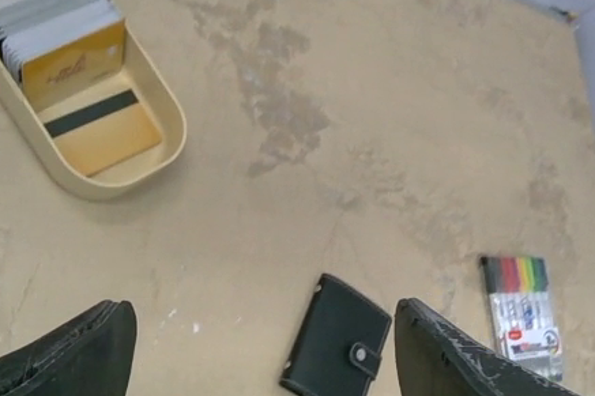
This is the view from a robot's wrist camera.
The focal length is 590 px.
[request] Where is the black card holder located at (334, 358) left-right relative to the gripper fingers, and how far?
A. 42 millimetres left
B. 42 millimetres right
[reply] B
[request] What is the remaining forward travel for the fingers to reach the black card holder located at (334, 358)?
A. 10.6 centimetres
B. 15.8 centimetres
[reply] B
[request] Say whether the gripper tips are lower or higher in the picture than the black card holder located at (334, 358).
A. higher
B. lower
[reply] A
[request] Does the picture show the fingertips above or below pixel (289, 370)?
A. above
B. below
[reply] A
